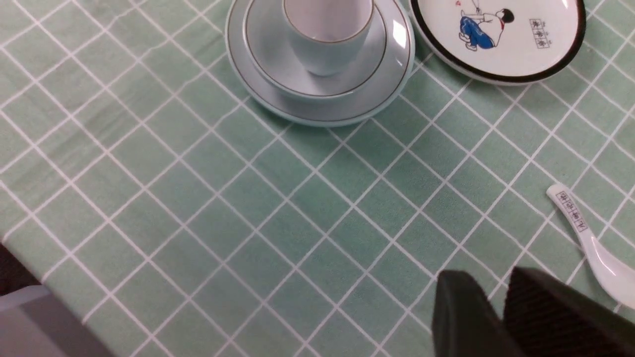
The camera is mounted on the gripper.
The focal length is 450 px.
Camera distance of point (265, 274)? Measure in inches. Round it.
~15 inches

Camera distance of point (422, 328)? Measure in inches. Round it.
~15 inches

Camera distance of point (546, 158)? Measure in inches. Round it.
~18 inches

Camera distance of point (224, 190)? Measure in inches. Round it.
~16 inches

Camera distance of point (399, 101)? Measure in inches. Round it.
~18 inches

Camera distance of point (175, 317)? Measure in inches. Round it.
~14 inches

